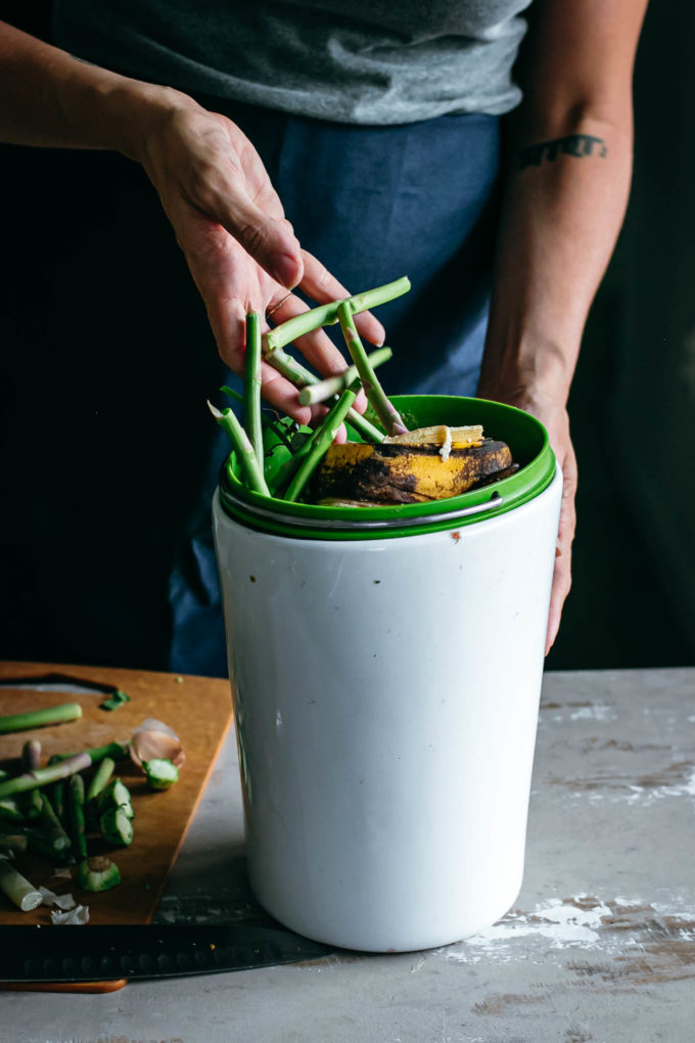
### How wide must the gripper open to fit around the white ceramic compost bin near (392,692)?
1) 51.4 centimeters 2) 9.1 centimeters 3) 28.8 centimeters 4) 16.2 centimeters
4) 16.2 centimeters

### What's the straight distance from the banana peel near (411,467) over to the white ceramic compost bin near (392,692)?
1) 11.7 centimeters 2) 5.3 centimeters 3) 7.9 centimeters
1) 11.7 centimeters

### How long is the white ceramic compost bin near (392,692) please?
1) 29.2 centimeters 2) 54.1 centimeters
1) 29.2 centimeters

